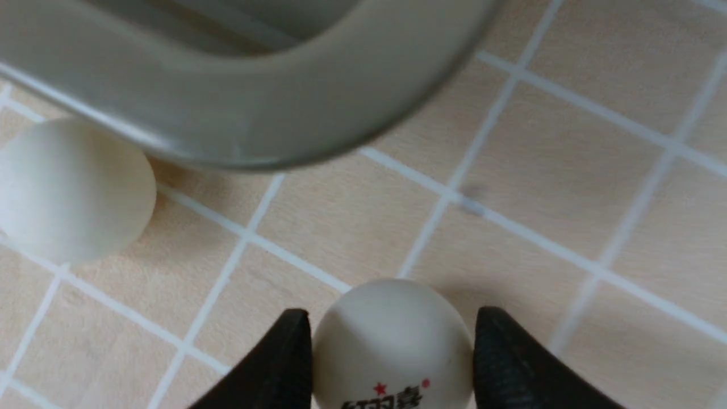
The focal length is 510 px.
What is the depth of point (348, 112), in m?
0.063
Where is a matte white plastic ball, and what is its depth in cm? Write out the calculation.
Pixel: (392, 339)
Endpoints: (313, 344), (472, 344)
Size in pixels = 472 − 313 = 159 px
Real size ≈ 3.5 cm
Distance from the camera = focal length × real size / size in pixels = 510 × 3.5 / 159 = 11.2 cm
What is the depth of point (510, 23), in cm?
14.9
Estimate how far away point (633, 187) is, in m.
0.145
